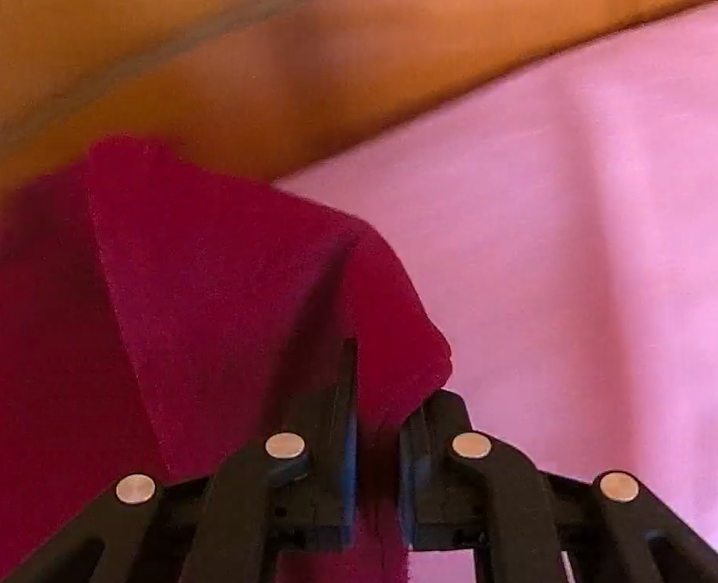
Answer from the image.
**Camera-to-surface at [100, 93] range in millimetres? Digits only.**
341

**What's the depth of the surface at [272, 83] in this frame in millimetres? Digits only.**
391

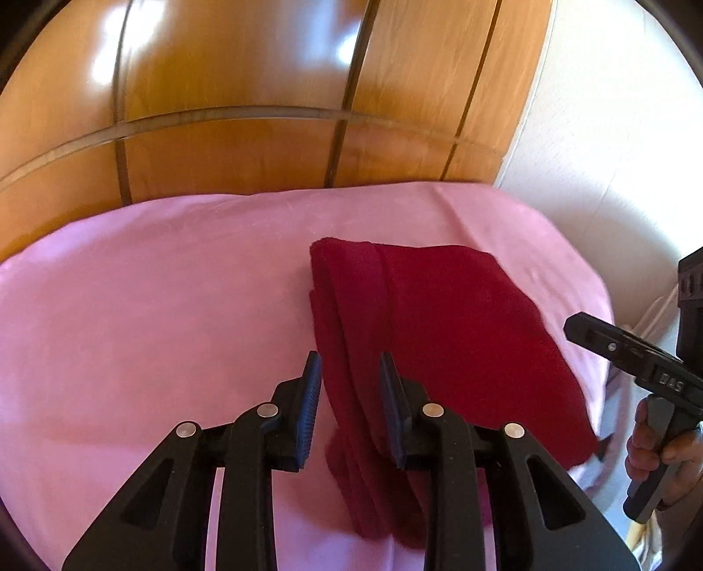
**Camera-to-surface at [434, 173] range in millimetres? Digits only.**
694

**What's the depth of the surface at [547, 259] in this frame in millimetres? Digits only.**
505

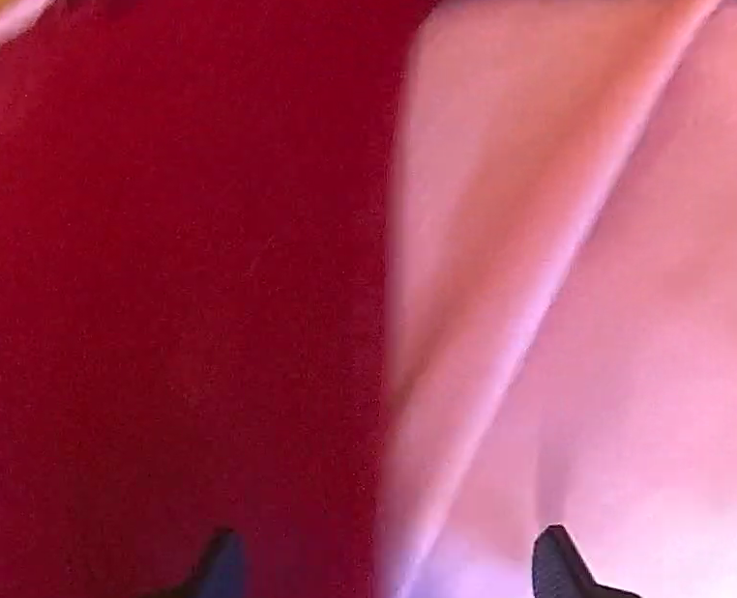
**Camera-to-surface at [277, 110] range in millimetres? Digits only.**
222

**What's the depth of the surface at [222, 455] in this frame in millimetres? Digits only.**
155

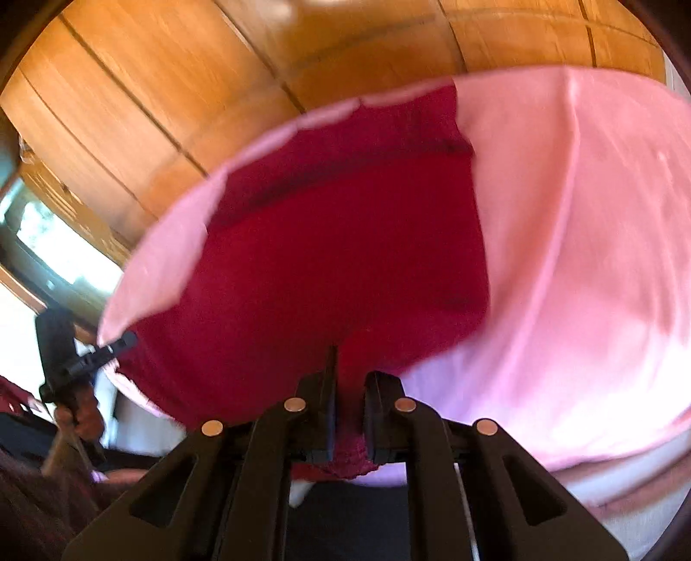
**Camera-to-surface at [330, 255] range in millimetres? Digits only.**
263

**What's the depth of the surface at [424, 278] in this frame in millimetres? Digits only.**
206

